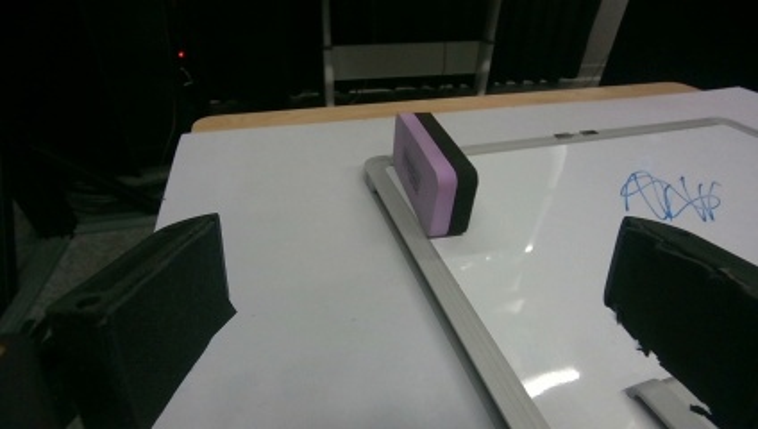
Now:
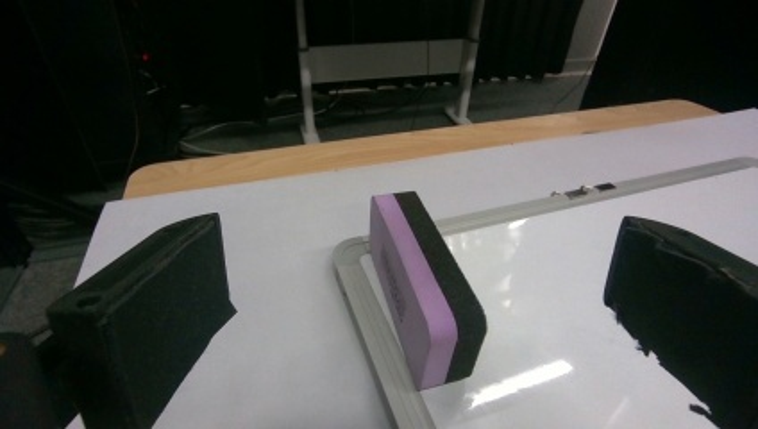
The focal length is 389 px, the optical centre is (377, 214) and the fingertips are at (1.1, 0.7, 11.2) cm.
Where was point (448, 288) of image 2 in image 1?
[451, 159]
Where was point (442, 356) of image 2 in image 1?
[446, 201]
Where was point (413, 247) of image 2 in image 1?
[428, 139]
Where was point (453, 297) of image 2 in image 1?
[455, 163]
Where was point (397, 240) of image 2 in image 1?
[416, 135]
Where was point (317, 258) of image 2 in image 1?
[351, 172]
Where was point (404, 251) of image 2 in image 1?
[421, 140]
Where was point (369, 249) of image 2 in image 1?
[392, 159]
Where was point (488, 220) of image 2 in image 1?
[489, 149]
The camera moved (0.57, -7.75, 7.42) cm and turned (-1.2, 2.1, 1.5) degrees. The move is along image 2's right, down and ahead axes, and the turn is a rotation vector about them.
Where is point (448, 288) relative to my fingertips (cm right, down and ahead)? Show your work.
Same point in image 1: (451, 159)
Lens distortion: small
With the camera's turn undone = (451, 159) rotated by (1.2, -2.1, -1.5) degrees = (435, 149)
Shift in y = 149 - 288 = -139 px
Pixels from centre = 149 - 214 = -65 px
Depth = (focal length * move down - pixels from centre * move ahead) / shift = (389 * (-7.75) - (-65) * 7.42) / (-139) = (-3014.75 - (-482.3)) / (-139) = -2532.45 / (-139) = 18.2 cm
Right of the camera = (x - centre x) * depth / focal length = (448 - 377) * 18.2 / 389 = 3.3 cm
Down from the camera = (y - centre y) * depth / focal length = (288 - 214) * 18.2 / 389 = 3.5 cm
From the fingertips = (right, down, depth) - fingertips = (3.3, 3.5, 18.2) - (1.1, 0.7, 11.2) = (2.2, 2.8, 7.0) cm
Would closing now pinch that exact spot? no
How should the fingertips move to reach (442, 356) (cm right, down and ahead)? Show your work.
Same point in image 1: (446, 201)
Lens distortion: small
With the camera's turn undone = (446, 201) rotated by (1.2, -2.1, -1.5) degrees = (431, 191)
Shift in y = 191 - 356 = -165 px
Pixels from centre = 191 - 214 = -23 px
Depth = (focal length * move down - pixels from centre * move ahead) / shift = (389 * (-7.75) - (-23) * 7.42) / (-165) = (-3014.75 - (-170.66)) / (-165) = -2844.09 / (-165) = 17.2 cm
Right of the camera = (x - centre x) * depth / focal length = (442 - 377) * 17.2 / 389 = 2.9 cm
Down from the camera = (y - centre y) * depth / focal length = (356 - 214) * 17.2 / 389 = 6.3 cm
From the fingertips = (right, down, depth) - fingertips = (2.9, 6.3, 17.2) - (1.1, 0.7, 11.2) = (1.8, 5.6, 6.0) cm
Would closing now pinch that exact spot? no
